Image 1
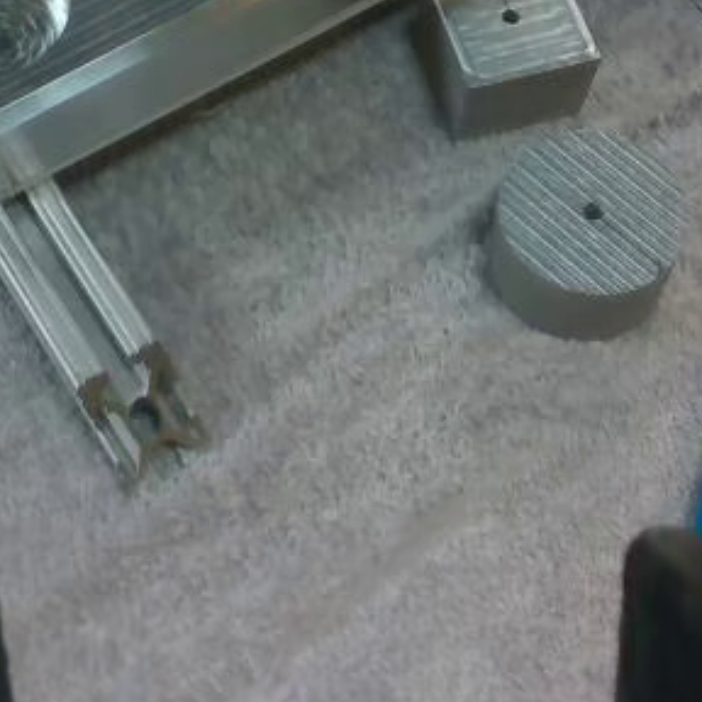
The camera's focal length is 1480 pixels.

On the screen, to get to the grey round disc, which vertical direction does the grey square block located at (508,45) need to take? down
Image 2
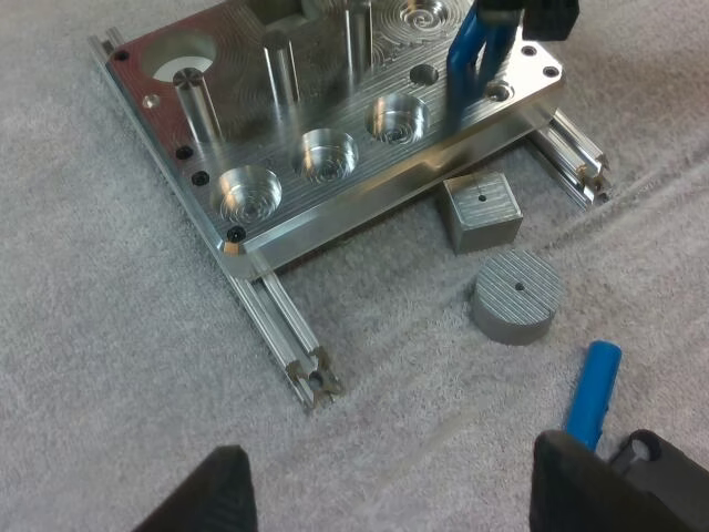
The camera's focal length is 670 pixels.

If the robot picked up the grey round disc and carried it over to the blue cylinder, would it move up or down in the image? down
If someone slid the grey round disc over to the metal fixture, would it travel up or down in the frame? up
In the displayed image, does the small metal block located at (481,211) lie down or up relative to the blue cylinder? up
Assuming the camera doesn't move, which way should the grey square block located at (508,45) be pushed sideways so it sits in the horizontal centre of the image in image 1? left
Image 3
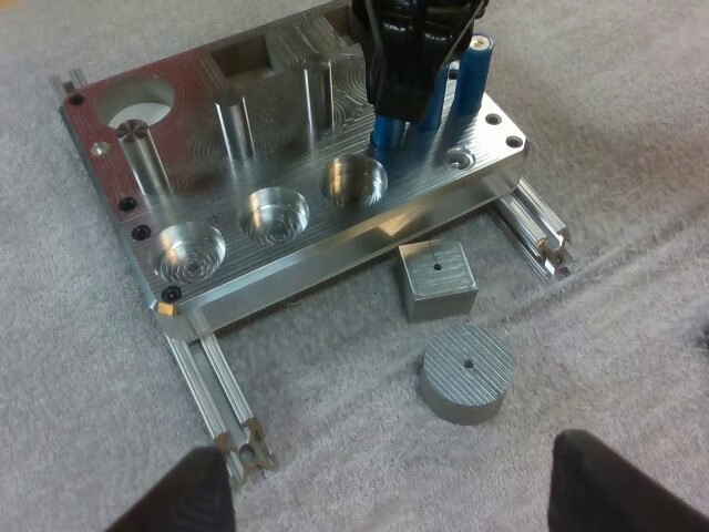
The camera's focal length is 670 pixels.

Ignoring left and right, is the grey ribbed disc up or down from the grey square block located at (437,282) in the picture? down
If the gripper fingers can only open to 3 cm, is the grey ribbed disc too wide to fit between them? yep
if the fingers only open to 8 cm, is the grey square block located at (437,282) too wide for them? nope
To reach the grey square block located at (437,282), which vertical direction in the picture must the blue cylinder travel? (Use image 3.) down
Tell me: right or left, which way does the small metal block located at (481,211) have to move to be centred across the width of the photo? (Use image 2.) left
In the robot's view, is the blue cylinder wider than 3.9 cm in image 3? nope
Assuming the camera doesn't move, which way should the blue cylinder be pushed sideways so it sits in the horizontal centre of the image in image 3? left
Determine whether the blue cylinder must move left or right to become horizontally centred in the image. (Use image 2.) left
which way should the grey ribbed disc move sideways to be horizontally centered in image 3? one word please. left
